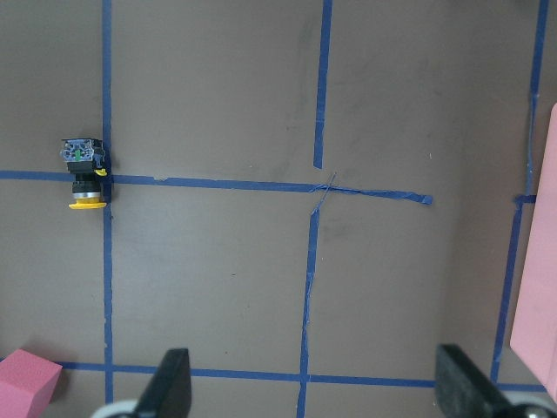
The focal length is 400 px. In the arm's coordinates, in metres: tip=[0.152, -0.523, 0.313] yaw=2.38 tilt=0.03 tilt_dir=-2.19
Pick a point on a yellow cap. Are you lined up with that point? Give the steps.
Yellow cap: at (83, 202)
Where the gripper would land: (294, 238)
Error right in the picture ≈ -0.230 m
Error up in the picture ≈ 0.049 m
Picture right, in the arm's axes = (cos(yaw), sin(yaw)) = (cos(2.38), sin(2.38)) = (-0.724, 0.690)
Picture up, in the arm's axes = (-sin(yaw), cos(yaw)) = (-0.690, -0.724)
Move = error right · picture right + error up · picture up = -0.230 · (-0.724, 0.690) + 0.049 · (-0.690, -0.724) = (0.133, -0.194) m
Goal = tip + move = (0.152, -0.523) + (0.133, -0.194) = (0.285, -0.717) m
Length of the move = √(0.133² + (-0.194)²) = 0.235 m
Lined up (within 0.02 m)? 0.235 ≥ 0.02, so no
